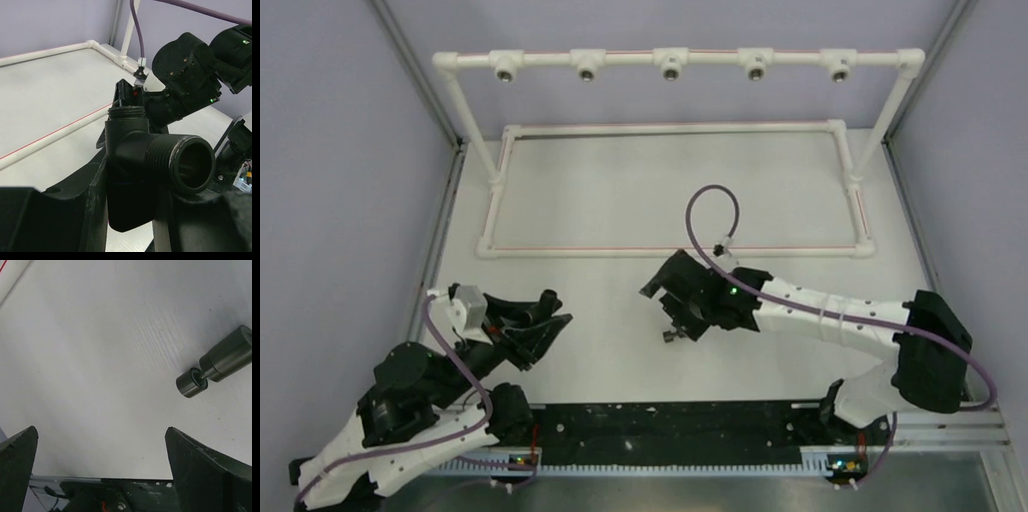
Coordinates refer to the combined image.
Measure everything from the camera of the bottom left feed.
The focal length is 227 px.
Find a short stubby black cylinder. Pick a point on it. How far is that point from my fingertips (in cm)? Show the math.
Where the fingertips would meet: pixel (102, 431), depth ≈ 14.9 cm
Short stubby black cylinder: pixel (221, 361), depth ≈ 17.3 cm
Ahead = object depth - fingertip depth = 17.3 - 14.9 = 2.4 cm
Right of the fingertips ≈ 9.1 cm
Down from the fingertips ≈ -5.0 cm
Total distance = √(ahead² + right² + down²) = √(2.4² + 9.1² + (-5.0)²) = 10.7 cm
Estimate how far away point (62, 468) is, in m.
0.490
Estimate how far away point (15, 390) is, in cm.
44.0
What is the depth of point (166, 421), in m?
0.265
